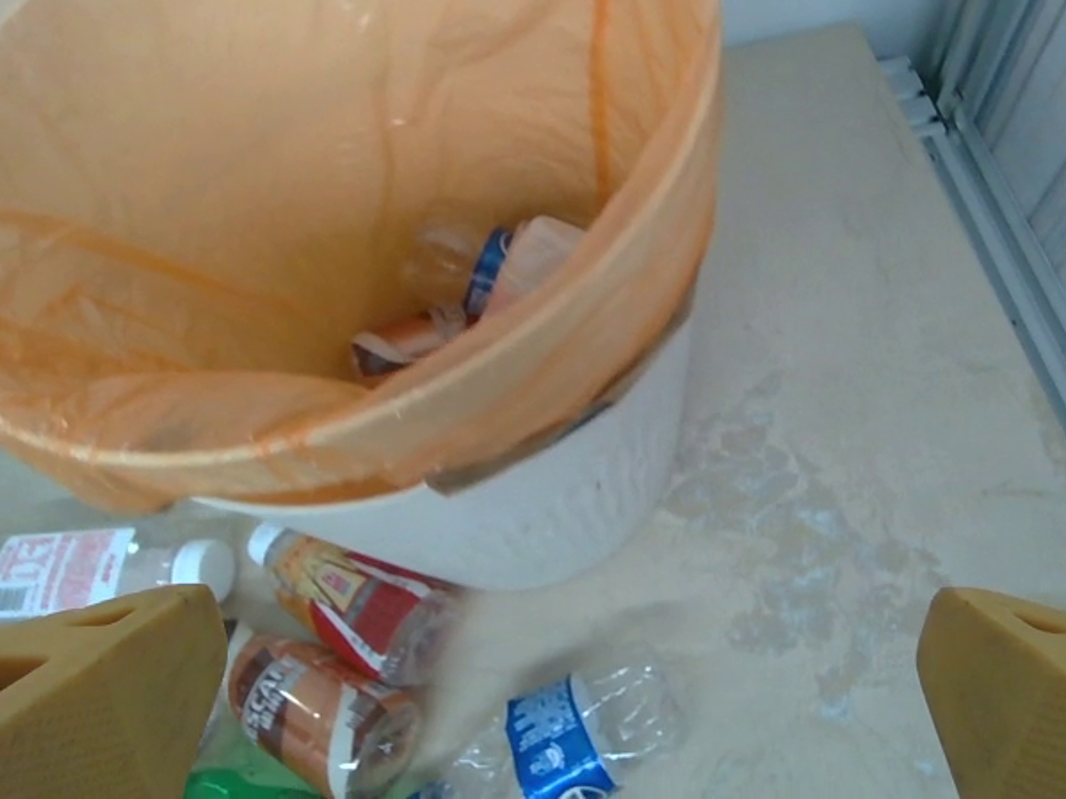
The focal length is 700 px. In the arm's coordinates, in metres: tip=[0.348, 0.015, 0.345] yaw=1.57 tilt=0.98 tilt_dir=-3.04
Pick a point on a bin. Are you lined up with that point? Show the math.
Bin: pixel (570, 481)
Going straight down, the gripper lands at: (668, 717)
Gap right in the image: about -0.025 m
Gap up in the image: about 0.072 m
Image right, in the arm's axes = (cos(yaw), sin(yaw)) = (cos(1.57), sin(1.57)) = (0.001, 1.000)
Image up, in the arm's axes = (-sin(yaw), cos(yaw)) = (-1.000, 0.001)
Move = gap right * image right + gap up * image up = -0.025 * (0.001, 1.000) + 0.072 * (-1.000, 0.001) = (-0.072, -0.025) m
Target = tip + move = (0.348, 0.015) + (-0.072, -0.025) = (0.276, -0.010) m
Length of the move = sqrt((-0.072)^2 + (-0.025)^2) = 0.076 m
Lined up (within 0.02 m)? 0.076 >= 0.02, so no
